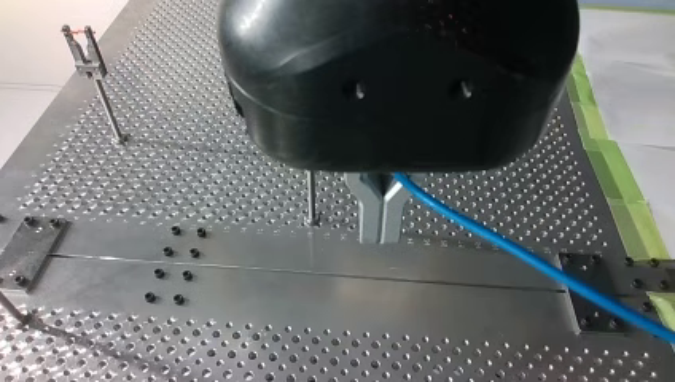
> What depth would a depth sensor at the camera report for the bare post seen at column 312, row 199?
Approximately 567 mm.
> For the spot at pixel column 201, row 53 and the spot at pixel column 182, row 212, whose distance to the camera is larger?
The spot at pixel column 201, row 53 is deeper.
> Which is at less depth: the spot at pixel column 239, row 207 or the spot at pixel column 145, row 285?
the spot at pixel column 145, row 285
